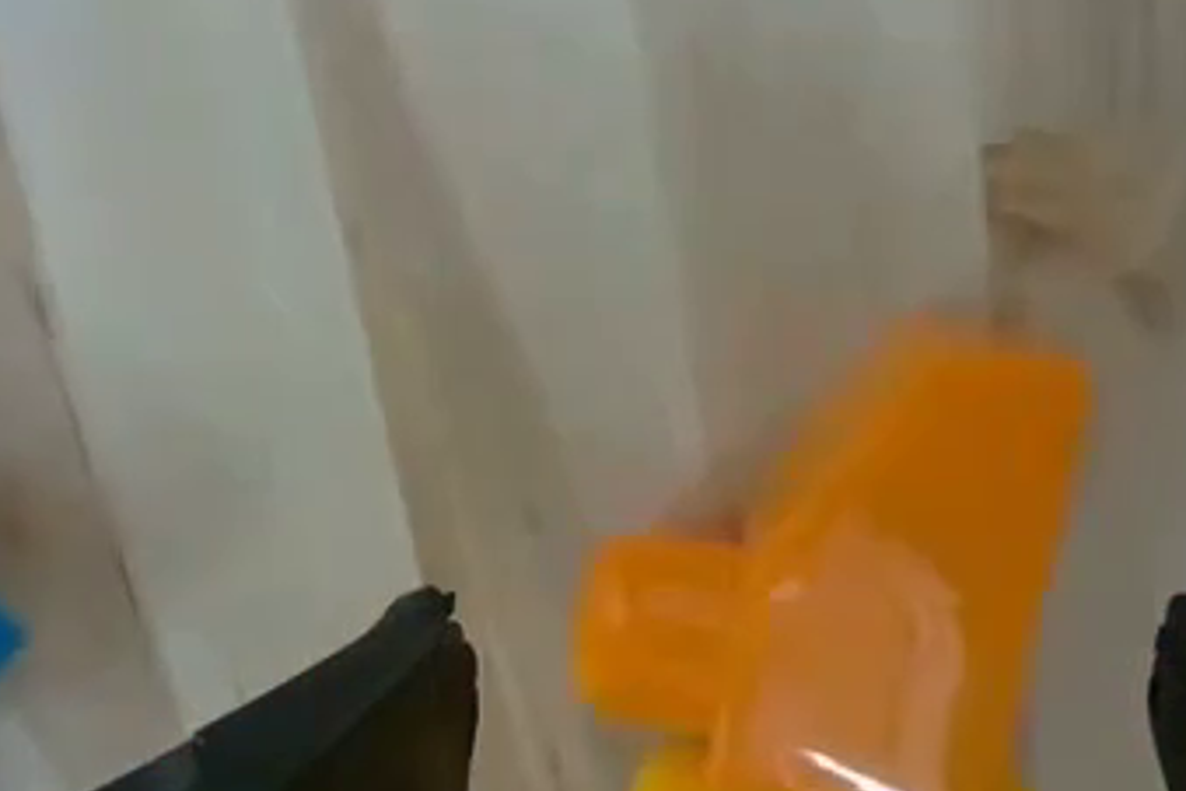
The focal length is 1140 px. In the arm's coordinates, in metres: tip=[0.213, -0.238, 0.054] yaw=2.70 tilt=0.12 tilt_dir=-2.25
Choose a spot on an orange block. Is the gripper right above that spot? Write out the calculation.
Orange block: at (820, 642)
Spot straight below the gripper: (792, 543)
Offset right in the picture ~ 0.004 m
Offset up in the picture ~ -0.013 m
Picture right, in the arm's axes = (cos(yaw), sin(yaw)) = (cos(2.70), sin(2.70)) = (-0.904, 0.427)
Picture up, in the arm's axes = (-sin(yaw), cos(yaw)) = (-0.427, -0.904)
Move = offset right * picture right + offset up * picture up = 0.004 * (-0.904, 0.427) + (-0.013) * (-0.427, -0.904) = (0.002, 0.013) m
New position = tip + move = (0.213, -0.238) + (0.002, 0.013) = (0.215, -0.225) m
Distance to move = sqrt(0.002**2 + 0.013**2) = 0.013 m
Lined up (within 0.02 m)? 0.013 < 0.02, so yes
